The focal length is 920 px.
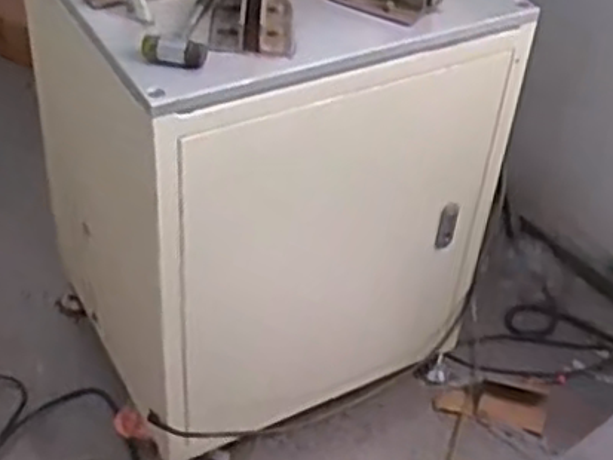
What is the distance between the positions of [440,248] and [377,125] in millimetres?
277

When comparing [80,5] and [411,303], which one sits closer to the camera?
[80,5]

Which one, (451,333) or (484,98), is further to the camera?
(451,333)

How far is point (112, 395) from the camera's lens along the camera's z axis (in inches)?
62.03

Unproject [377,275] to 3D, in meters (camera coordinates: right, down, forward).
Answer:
(0.106, 0.067, 1.374)

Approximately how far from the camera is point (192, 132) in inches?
39.90

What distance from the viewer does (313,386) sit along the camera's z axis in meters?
1.442

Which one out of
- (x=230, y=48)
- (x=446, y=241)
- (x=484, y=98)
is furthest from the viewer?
(x=446, y=241)

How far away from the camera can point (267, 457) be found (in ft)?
4.915

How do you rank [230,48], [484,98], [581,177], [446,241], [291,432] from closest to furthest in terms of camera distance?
[230,48], [484,98], [446,241], [291,432], [581,177]

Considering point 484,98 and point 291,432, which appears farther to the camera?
point 291,432

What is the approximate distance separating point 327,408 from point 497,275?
522mm

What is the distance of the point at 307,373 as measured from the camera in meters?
1.417

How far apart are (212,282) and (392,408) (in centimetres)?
52.5

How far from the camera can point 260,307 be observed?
1290 millimetres

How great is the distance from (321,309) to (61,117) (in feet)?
1.623

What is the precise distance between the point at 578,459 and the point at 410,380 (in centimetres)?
99.2

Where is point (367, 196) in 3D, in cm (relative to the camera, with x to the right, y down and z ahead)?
(8.4, -4.7, 127.7)

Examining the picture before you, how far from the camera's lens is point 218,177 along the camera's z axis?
109.4cm

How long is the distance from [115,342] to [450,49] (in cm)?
72.6

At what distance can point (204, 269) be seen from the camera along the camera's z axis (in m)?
1.174

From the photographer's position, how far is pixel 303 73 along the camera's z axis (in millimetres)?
1050

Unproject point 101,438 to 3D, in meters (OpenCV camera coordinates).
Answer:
(-0.335, 0.341, 1.515)
